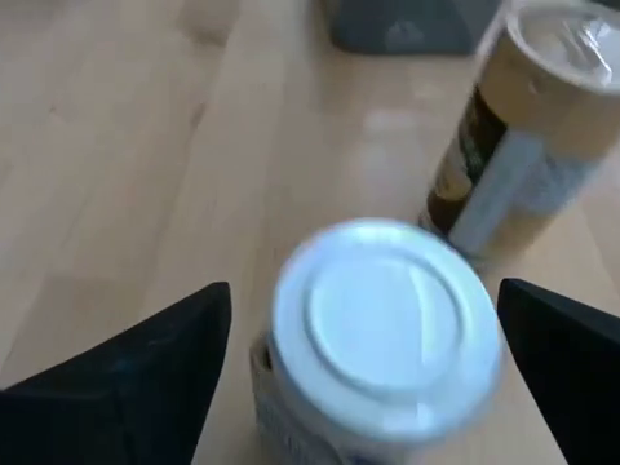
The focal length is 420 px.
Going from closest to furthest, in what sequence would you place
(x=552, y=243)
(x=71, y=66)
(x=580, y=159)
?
(x=580, y=159) < (x=552, y=243) < (x=71, y=66)

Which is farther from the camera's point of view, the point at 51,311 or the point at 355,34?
the point at 355,34

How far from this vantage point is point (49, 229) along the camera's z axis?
0.21m

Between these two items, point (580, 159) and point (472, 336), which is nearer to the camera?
point (472, 336)

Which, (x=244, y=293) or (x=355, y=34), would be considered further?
(x=355, y=34)

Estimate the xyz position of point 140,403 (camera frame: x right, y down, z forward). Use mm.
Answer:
(-27, 27, 68)

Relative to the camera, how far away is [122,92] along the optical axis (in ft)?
0.93

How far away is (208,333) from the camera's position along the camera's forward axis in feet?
0.30

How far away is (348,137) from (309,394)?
0.21 meters

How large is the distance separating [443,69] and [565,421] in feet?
0.99

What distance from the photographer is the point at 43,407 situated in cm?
4.8

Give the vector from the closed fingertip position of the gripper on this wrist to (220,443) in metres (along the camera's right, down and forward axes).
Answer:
(-0.048, 0.062, 0.054)

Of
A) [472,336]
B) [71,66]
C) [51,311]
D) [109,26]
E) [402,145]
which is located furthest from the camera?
[109,26]

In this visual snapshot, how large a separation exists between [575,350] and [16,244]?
233mm

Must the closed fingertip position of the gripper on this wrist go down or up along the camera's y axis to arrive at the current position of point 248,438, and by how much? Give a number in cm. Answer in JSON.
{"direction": "down", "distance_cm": 6.1}

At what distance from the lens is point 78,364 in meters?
0.07

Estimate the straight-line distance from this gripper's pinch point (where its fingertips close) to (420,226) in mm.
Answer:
134

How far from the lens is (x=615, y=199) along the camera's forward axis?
0.835ft

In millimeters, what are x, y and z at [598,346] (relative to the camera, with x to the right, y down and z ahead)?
(50, 20, 71)

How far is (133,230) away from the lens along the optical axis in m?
0.22

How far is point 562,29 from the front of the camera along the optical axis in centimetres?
15.5

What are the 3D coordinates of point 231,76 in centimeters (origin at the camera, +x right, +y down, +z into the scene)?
(-5.5, -11.0, 30.1)

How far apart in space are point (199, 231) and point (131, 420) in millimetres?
160

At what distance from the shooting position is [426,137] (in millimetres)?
276

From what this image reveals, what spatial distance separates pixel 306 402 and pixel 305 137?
8.28 inches

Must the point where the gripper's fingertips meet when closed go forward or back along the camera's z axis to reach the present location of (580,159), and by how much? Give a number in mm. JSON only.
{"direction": "forward", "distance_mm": 40}

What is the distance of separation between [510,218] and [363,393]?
0.13m
